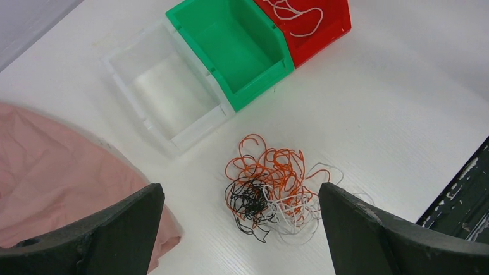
1. In this image, would the red bin at pixel 311,30 be right or left of the pink cloth at pixel 49,178?
Right
2. To land on the pink cloth at pixel 49,178, should the red bin at pixel 311,30 move up or down on screen?
Down
